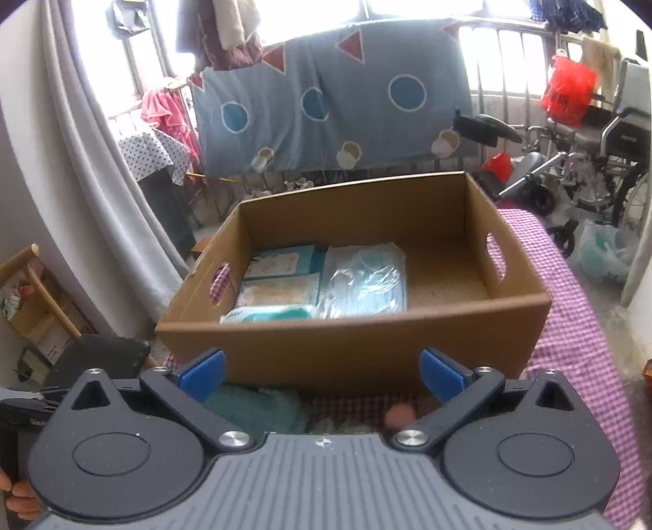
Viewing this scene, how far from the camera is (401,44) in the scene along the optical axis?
1.23 metres

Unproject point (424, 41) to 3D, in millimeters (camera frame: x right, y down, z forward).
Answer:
(515, -1250, 1182)

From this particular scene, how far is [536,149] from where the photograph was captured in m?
1.09

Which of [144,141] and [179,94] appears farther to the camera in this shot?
[179,94]

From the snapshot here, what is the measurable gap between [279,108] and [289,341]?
177.0 centimetres

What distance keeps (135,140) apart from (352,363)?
1.54 metres

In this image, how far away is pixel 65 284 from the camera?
95.1 centimetres

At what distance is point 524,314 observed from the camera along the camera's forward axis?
20.4 cm

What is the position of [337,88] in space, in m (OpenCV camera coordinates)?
(0.064, -1.075, 1.480)

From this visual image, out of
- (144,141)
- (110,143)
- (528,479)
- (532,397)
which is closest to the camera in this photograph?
(528,479)

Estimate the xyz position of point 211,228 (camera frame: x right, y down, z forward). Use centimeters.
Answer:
(-76.4, -33.5, 191.1)

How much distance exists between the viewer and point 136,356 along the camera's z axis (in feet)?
1.66

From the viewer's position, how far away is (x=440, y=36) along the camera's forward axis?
3.729 feet

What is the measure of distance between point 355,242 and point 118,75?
2.40 metres

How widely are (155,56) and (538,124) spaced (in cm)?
273.6

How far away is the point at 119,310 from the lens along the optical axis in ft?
3.55

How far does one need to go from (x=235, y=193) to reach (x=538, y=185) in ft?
6.44

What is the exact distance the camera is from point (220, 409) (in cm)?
30.1

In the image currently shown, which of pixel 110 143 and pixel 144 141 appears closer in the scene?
pixel 110 143

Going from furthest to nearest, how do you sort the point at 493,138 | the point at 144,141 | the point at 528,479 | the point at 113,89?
the point at 113,89 → the point at 144,141 → the point at 493,138 → the point at 528,479

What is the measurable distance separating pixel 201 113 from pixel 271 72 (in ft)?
1.89

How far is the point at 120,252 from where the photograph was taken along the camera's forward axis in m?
0.99
